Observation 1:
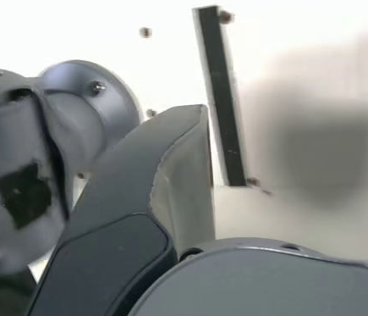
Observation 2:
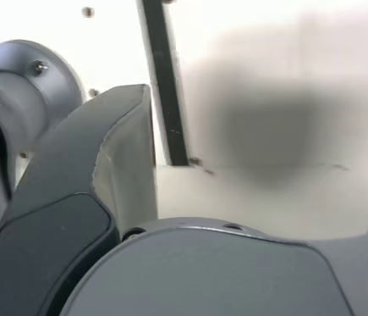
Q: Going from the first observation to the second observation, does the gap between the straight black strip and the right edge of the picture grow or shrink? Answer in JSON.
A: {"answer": "grow"}
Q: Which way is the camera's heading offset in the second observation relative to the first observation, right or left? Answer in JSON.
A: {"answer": "right"}
